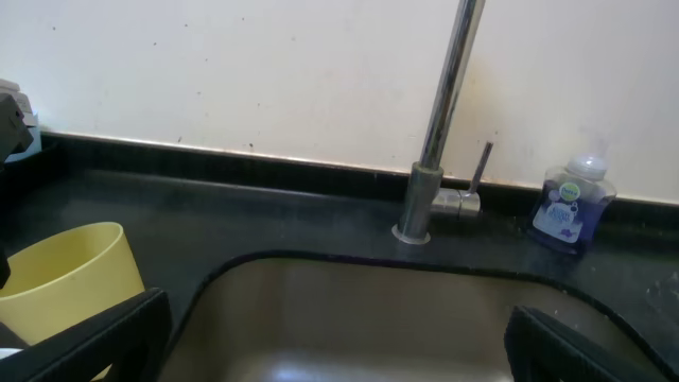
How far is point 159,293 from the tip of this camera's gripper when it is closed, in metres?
0.049

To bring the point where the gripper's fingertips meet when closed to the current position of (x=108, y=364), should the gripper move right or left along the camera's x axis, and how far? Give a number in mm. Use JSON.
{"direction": "left", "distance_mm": 50}

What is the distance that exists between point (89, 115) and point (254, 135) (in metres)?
0.206

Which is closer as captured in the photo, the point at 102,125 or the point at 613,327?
the point at 613,327

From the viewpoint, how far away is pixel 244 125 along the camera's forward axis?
440 millimetres

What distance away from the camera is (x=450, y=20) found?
1.284ft

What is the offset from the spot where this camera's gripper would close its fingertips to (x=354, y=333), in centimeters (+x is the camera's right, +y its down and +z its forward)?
(1.3, 9.9, 22.1)

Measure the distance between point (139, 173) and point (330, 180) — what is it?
24.9cm

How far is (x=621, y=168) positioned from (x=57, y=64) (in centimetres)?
72.7

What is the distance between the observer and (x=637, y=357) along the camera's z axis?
0.289 metres

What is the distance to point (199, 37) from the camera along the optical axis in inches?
15.61

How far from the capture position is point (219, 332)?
0.287 meters

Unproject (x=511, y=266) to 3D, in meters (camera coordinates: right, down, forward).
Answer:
(0.181, 0.076, 0.363)

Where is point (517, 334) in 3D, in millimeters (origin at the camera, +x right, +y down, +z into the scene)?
(47, 37, 92)

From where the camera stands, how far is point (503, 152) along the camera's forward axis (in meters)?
0.456

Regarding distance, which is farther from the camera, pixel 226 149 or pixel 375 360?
pixel 226 149

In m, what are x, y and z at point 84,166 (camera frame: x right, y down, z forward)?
(-0.329, -0.037, 0.442)

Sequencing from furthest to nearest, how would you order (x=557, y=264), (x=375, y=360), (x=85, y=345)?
(x=557, y=264), (x=375, y=360), (x=85, y=345)

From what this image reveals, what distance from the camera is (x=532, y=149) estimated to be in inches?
17.90

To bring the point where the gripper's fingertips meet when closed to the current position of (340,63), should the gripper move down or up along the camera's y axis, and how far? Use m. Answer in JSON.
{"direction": "up", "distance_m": 0.185}

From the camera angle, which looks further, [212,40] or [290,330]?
[212,40]

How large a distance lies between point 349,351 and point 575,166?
0.317 metres

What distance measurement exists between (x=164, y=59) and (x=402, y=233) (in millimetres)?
344

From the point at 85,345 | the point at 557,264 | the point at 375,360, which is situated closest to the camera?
the point at 85,345

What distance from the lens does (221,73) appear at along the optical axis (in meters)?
0.414

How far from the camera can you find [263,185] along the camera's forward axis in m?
0.455

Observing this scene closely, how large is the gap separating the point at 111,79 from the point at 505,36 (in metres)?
0.470
